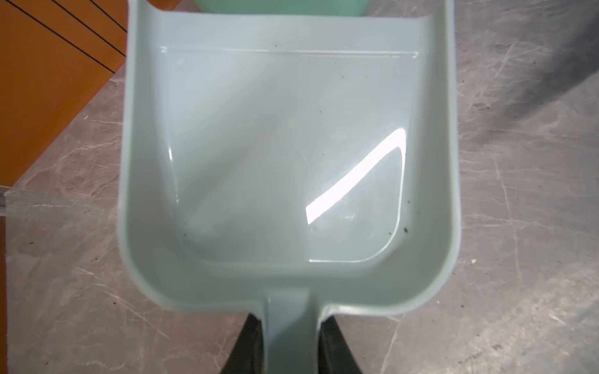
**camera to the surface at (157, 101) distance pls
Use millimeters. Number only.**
89

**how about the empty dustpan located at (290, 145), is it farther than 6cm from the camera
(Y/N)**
Y

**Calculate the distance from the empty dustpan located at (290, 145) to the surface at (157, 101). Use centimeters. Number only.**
5.9

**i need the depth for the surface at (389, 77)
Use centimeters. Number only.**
9.5

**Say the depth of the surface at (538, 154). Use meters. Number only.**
0.158

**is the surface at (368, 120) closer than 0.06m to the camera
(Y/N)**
N

